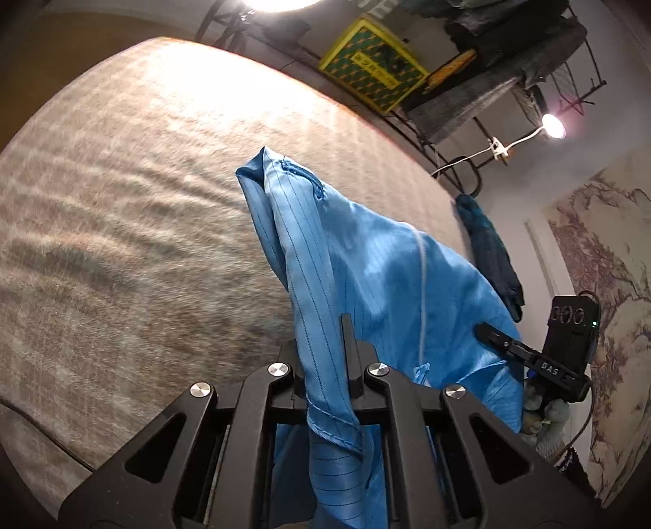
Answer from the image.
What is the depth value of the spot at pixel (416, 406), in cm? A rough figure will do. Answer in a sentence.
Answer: Along the camera's viewing axis, the spot at pixel (416, 406) is 6 centimeters out.
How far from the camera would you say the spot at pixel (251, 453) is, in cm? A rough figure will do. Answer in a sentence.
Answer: The camera depth at the spot at pixel (251, 453) is 4 centimeters.
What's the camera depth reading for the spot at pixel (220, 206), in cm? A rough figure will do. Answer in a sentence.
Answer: The photo places the spot at pixel (220, 206) at a depth of 20 centimeters.
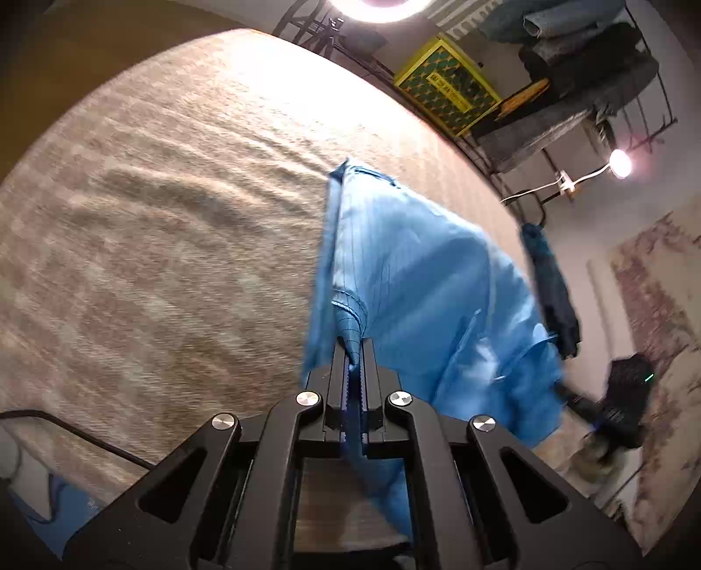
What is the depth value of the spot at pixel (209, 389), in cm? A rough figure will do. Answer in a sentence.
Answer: Along the camera's viewing axis, the spot at pixel (209, 389) is 14 centimeters out.
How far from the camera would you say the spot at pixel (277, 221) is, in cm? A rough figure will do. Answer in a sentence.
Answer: The camera depth at the spot at pixel (277, 221) is 21 centimeters.
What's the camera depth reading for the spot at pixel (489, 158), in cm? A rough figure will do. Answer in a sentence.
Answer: The photo places the spot at pixel (489, 158) at a depth of 87 centimeters.
